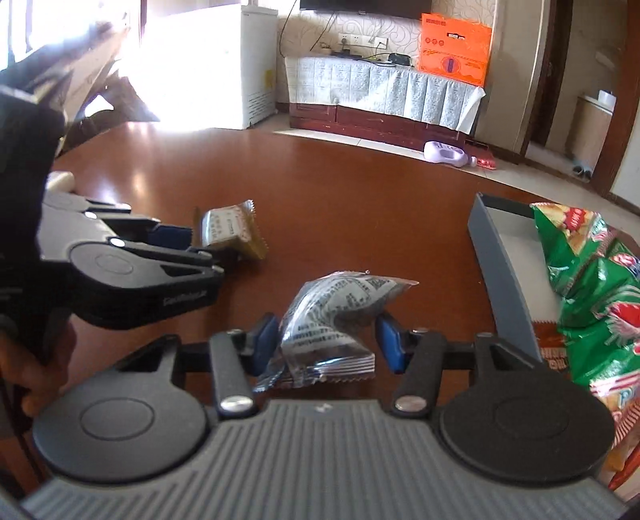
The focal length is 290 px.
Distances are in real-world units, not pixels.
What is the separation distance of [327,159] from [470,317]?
292 millimetres

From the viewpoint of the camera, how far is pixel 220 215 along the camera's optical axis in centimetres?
23.9

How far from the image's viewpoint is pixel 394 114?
164.4cm

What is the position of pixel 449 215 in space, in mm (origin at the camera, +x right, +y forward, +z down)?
(144, 320, -35)

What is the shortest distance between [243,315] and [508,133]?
2.279 m

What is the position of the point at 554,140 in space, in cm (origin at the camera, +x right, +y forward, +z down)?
(268.2, 253.6, -122.1)

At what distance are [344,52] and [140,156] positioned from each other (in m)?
1.921

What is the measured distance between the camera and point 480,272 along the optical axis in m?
0.248

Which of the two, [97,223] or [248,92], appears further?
[248,92]

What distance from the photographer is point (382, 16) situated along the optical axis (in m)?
1.586

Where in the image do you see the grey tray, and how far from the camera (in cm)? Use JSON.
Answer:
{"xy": [500, 256], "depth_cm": 20.7}

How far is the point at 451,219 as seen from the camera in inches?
12.38

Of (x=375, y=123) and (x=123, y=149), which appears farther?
(x=375, y=123)

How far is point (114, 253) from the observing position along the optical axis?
0.120m

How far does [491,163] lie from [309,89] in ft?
4.055

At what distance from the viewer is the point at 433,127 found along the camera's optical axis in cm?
161.2

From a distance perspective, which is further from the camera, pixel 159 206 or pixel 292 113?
pixel 292 113

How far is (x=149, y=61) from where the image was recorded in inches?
62.90
